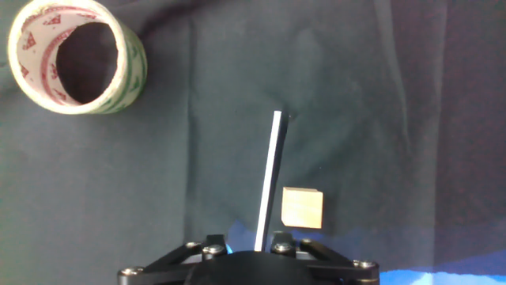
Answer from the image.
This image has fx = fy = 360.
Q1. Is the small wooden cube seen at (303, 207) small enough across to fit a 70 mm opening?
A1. Yes.

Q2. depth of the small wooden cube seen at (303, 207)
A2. 29.5 cm.

